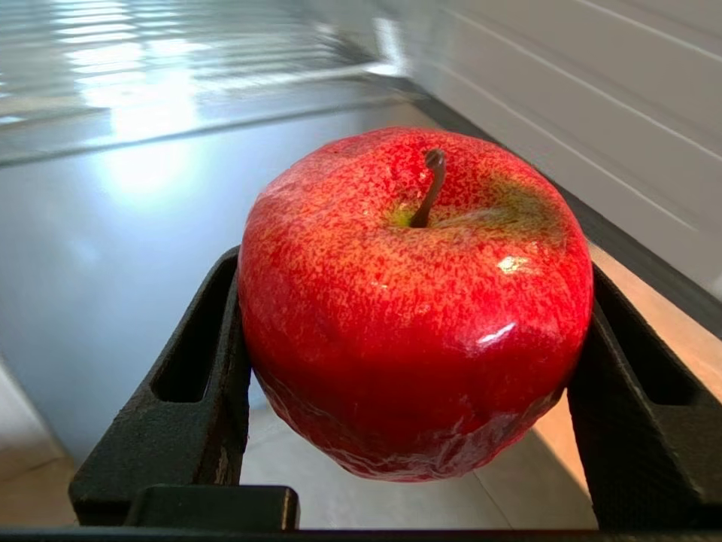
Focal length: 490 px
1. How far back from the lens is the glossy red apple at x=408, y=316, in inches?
2.9 inches
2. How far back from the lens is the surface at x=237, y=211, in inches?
27.5 inches
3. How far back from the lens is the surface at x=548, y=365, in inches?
3.1 inches
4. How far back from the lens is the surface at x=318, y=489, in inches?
39.3 inches
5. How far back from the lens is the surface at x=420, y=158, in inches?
3.9 inches
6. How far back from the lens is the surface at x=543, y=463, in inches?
42.1 inches
